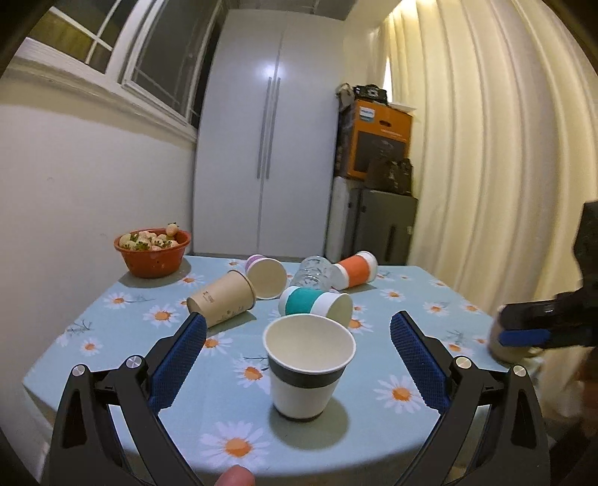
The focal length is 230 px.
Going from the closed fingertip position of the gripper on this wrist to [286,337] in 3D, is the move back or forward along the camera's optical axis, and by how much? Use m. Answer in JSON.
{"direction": "forward", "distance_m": 0.056}

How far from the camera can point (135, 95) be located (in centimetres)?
57.4

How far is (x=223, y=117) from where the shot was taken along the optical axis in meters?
1.394

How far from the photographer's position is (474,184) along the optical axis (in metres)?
0.842

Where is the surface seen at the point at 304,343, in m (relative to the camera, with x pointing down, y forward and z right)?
(0.081, 0.190, 0.004)

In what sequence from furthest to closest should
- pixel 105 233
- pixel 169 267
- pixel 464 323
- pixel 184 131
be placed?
pixel 184 131
pixel 105 233
pixel 169 267
pixel 464 323

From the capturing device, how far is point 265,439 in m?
0.152

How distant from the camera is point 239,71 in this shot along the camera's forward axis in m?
1.294

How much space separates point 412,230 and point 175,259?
127.6 centimetres

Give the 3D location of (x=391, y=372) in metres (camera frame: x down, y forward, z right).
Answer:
(0.155, 0.246, 0.115)

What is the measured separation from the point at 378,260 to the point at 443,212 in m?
0.476

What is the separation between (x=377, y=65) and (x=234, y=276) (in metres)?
2.102

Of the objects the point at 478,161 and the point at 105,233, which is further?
the point at 478,161

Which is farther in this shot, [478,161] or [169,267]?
[478,161]

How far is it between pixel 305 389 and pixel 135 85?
3.431 feet

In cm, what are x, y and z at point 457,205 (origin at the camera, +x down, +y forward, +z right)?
(-22.7, 96.2, 79.9)

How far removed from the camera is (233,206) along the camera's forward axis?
5.246ft

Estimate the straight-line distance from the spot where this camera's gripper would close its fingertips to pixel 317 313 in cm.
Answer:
15.9

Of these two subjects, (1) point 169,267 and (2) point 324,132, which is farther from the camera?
(2) point 324,132

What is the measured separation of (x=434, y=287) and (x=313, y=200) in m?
1.271

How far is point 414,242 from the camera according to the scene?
1.276m

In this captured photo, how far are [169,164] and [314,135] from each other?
1.013 meters

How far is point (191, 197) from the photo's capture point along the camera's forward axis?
1547 mm

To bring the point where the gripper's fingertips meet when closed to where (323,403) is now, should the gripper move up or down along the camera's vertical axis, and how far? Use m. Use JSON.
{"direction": "down", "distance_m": 0.100}

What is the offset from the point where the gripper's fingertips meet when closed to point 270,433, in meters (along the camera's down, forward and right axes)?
(0.131, 0.029, -0.027)

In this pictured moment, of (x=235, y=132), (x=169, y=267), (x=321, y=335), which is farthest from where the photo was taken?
(x=235, y=132)

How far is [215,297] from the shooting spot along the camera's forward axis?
29.5cm
